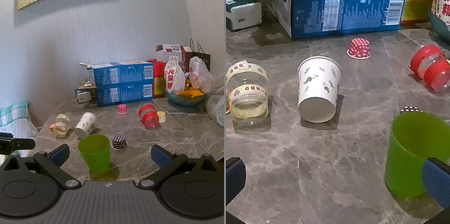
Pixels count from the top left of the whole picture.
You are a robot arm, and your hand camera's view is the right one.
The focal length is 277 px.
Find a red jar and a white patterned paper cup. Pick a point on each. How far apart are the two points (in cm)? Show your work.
Red jar: pixel (431, 72), depth ≈ 46.3 cm
White patterned paper cup: pixel (317, 90), depth ≈ 36.3 cm
Offset across the image ≈ 19.7 cm
Depth offset = 46.3 - 36.3 = 10.0 cm
Total distance = sqrt(offset across the image^2 + depth offset^2) = sqrt(19.7^2 + 10.0^2) = 22.1 cm
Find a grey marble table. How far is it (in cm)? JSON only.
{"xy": [333, 168], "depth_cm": 32.6}
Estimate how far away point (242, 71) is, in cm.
36.3
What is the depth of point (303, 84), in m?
0.378
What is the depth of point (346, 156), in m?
0.343
